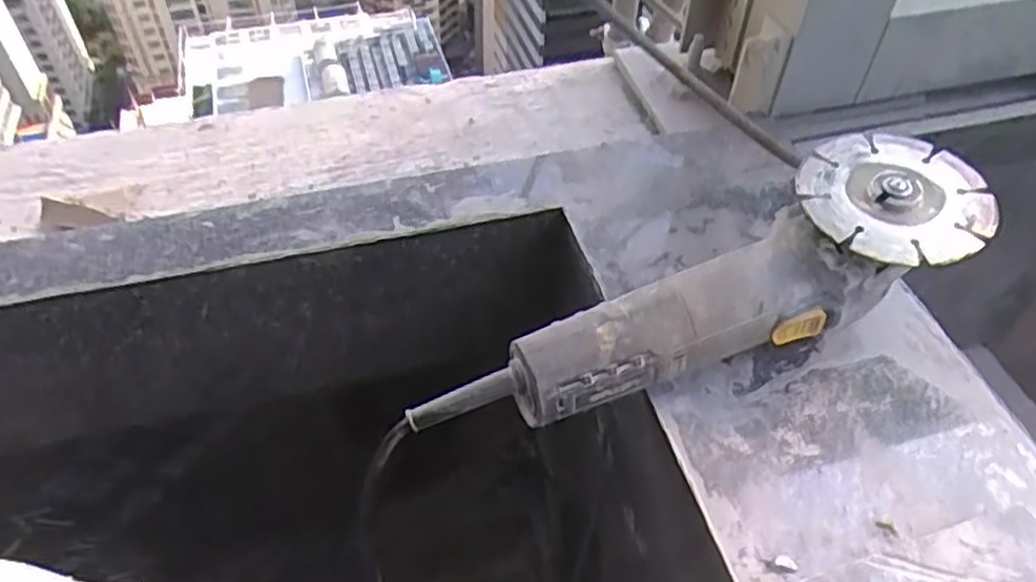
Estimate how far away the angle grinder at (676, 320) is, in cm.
44.0
